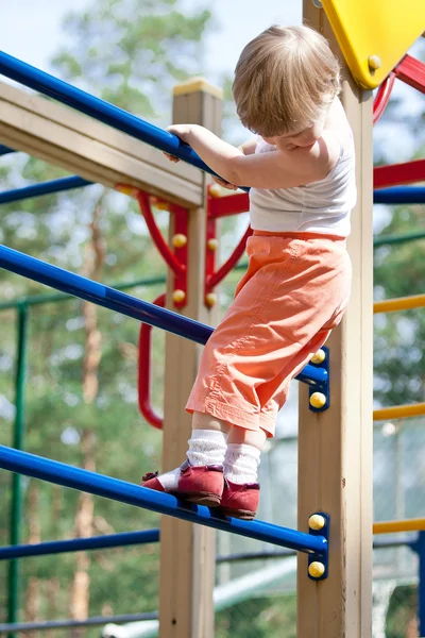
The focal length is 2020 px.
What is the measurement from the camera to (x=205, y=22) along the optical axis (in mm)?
27382

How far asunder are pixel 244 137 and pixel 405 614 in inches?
402

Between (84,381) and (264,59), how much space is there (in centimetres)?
2118

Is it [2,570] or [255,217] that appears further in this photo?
[2,570]

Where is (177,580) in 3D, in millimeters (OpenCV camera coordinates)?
(-83, 623, 4829)

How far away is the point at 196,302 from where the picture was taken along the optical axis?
5042mm

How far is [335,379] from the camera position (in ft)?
11.1

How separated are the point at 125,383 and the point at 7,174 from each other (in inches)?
125

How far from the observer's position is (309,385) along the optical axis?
3.42 metres

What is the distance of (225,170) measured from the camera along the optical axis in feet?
9.61

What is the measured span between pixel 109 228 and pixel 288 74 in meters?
22.3

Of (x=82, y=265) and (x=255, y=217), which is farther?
(x=82, y=265)

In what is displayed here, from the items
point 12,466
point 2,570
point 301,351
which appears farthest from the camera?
point 2,570

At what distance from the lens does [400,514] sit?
40.2 ft

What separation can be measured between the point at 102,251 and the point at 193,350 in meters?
19.7

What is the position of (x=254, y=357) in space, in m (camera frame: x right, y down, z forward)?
(0.06, 0.06, 2.92)

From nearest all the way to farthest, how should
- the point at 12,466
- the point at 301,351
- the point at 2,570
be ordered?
1. the point at 12,466
2. the point at 301,351
3. the point at 2,570

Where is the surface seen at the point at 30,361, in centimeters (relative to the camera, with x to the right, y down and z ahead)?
(-231, 53, 2562)

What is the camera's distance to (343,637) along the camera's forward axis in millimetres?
3210

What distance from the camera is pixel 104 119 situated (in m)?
3.06

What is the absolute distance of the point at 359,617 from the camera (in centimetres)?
329

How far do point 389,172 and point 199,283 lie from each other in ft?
2.18

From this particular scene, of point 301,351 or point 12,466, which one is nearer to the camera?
point 12,466
